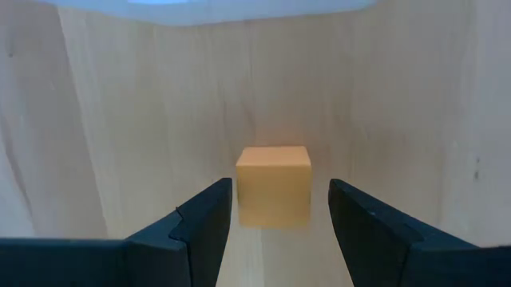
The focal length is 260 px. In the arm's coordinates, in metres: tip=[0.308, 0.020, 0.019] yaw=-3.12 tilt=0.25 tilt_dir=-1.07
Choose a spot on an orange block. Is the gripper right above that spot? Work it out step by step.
Orange block: pixel (272, 185)
Going straight down, the gripper lands at: (281, 191)
Offset right in the picture ≈ -0.003 m
Offset up in the picture ≈ 0.004 m
Picture right, in the arm's axes = (cos(yaw), sin(yaw)) = (cos(-3.12), sin(-3.12)) = (-1.000, -0.022)
Picture up, in the arm's axes = (-sin(yaw), cos(yaw)) = (0.022, -1.000)
Move = offset right × picture right + offset up × picture up = -0.003 × (-1.000, -0.022) + 0.004 × (0.022, -1.000) = (0.003, -0.004) m
New position = tip + move = (0.308, 0.020) + (0.003, -0.004) = (0.311, 0.016) m
Distance to move = √(0.003² + (-0.004)²) = 0.005 m
Lined up (within 0.02 m)? 0.005 < 0.02, so yes
